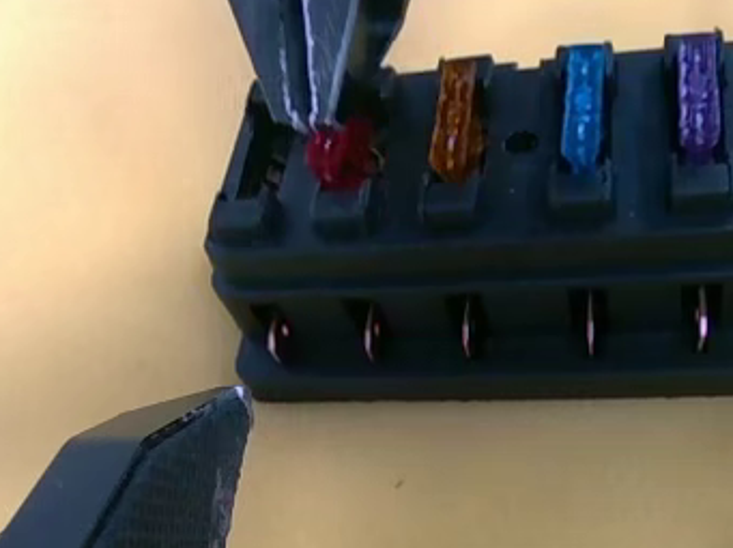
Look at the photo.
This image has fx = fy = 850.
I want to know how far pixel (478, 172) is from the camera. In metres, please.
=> Maybe 0.120 metres.
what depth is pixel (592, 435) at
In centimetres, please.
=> Roughly 12.6 centimetres.
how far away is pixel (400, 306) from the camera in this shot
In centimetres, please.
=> Approximately 13.0 centimetres.
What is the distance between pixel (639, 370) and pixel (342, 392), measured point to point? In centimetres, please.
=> I get 4.8 centimetres.
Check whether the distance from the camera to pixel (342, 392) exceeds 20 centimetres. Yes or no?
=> no
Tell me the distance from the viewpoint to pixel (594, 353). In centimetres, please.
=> Roughly 12.6 centimetres.
